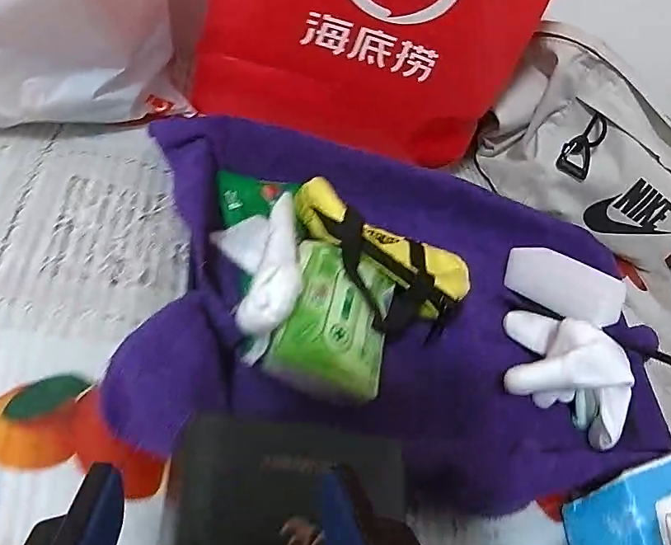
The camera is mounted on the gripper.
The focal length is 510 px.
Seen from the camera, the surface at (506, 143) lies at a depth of 445 millimeters.
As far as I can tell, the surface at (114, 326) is 220 millimeters from the camera.
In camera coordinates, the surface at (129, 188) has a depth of 283 millimeters.
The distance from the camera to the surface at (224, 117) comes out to 293 millimeters.
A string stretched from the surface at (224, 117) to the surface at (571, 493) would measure 308 millimeters.
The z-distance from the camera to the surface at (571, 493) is 265 millimeters.
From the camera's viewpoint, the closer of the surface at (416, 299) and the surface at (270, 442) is the surface at (270, 442).
